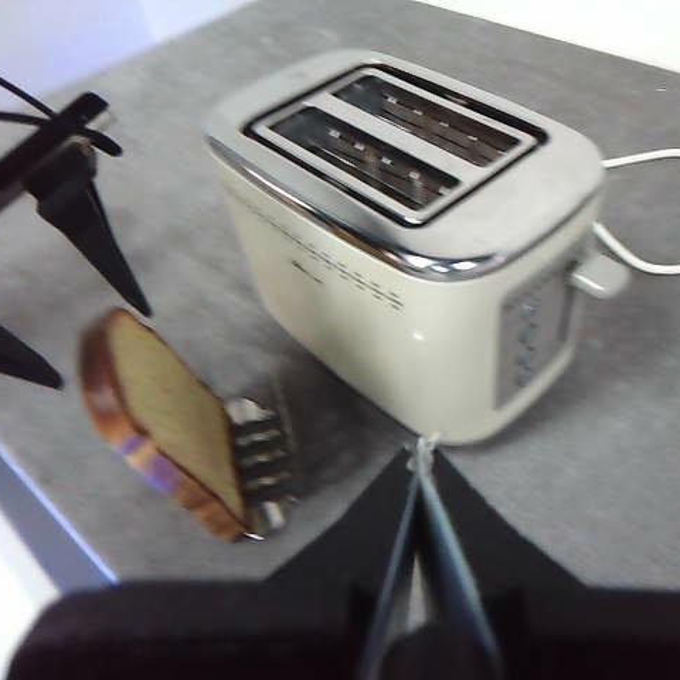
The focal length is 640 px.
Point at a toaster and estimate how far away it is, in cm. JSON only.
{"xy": [414, 211], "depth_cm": 33.8}
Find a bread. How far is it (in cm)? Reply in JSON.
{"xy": [150, 407], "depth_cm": 33.8}
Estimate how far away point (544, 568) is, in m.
0.085
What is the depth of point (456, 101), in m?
0.414
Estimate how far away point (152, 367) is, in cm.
36.2
